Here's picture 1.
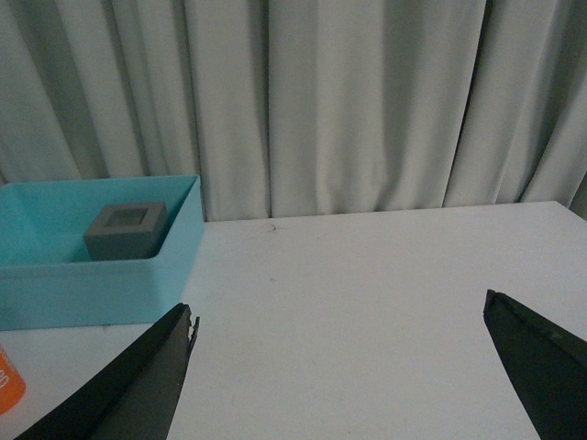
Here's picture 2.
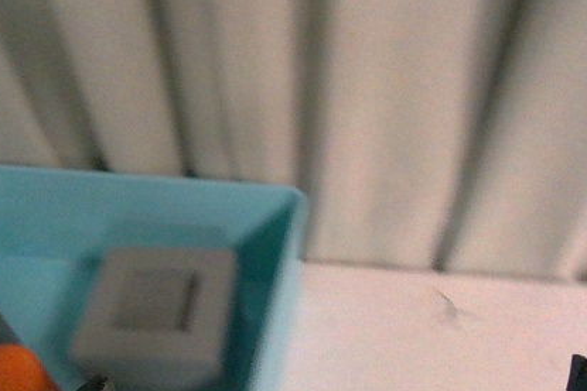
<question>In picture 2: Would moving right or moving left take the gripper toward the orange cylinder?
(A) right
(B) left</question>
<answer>B</answer>
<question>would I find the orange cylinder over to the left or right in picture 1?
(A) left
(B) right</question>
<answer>A</answer>
